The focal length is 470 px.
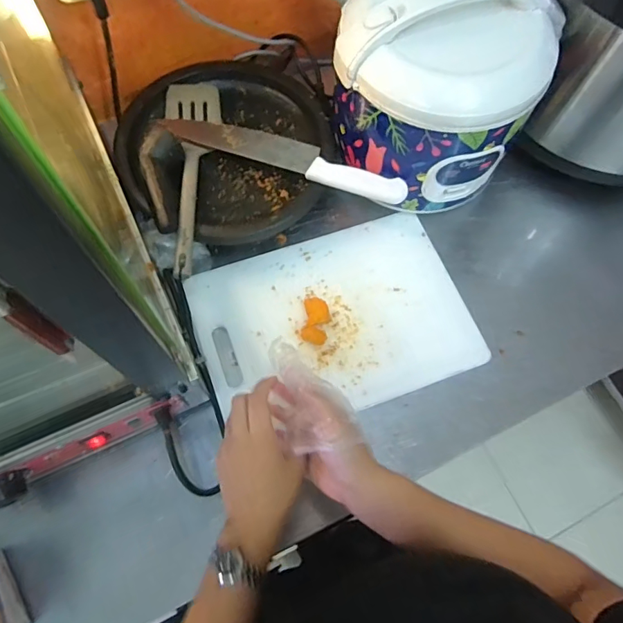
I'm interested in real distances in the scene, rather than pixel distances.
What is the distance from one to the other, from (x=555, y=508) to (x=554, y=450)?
0.164 metres

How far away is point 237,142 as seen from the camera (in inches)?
25.71

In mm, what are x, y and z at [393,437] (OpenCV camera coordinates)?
(101, 156, 583)

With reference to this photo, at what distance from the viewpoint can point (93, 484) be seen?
547 mm

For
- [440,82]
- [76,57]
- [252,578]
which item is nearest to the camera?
[252,578]

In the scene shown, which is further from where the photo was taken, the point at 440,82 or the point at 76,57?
the point at 76,57

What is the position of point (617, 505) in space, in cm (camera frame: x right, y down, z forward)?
(87.4, 55.4, 134.9)

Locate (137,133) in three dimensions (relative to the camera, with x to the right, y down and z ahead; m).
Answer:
(-0.241, -0.246, 0.653)

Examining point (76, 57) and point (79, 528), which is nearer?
point (79, 528)

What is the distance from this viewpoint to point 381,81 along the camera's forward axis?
0.526 metres

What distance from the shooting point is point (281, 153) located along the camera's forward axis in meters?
0.637

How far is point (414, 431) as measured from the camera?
1.929ft

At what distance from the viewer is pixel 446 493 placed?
1.476 metres

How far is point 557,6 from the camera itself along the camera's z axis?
21.45 inches

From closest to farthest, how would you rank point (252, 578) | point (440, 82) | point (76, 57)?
point (252, 578)
point (440, 82)
point (76, 57)

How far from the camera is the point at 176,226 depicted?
0.575 m

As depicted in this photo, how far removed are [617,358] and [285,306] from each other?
0.464 metres

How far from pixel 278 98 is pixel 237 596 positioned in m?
0.642

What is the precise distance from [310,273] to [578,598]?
1.467ft

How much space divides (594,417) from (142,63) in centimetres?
147.8

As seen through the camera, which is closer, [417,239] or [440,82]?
[440,82]

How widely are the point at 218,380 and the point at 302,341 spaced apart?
4.62 inches

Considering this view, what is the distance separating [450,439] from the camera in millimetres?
587
